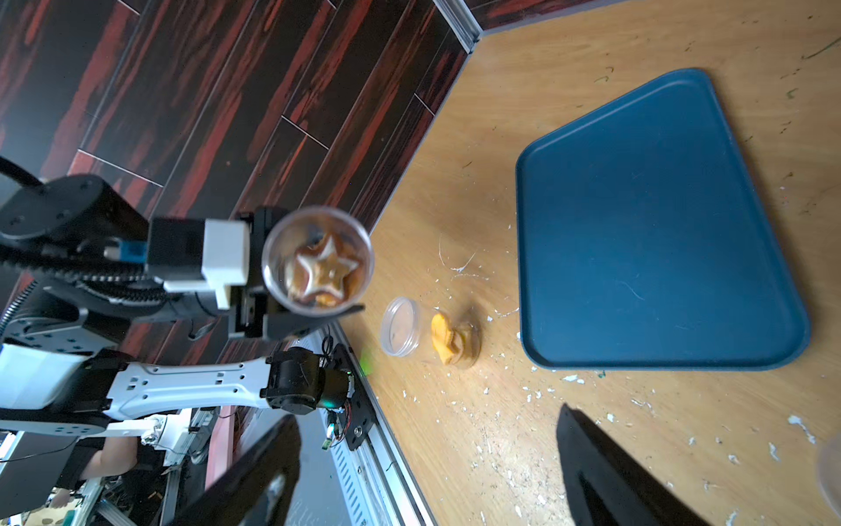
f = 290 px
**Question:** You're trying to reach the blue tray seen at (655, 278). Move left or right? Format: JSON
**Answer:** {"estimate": "right"}

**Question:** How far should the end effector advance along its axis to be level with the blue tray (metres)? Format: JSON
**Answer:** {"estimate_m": 0.188}

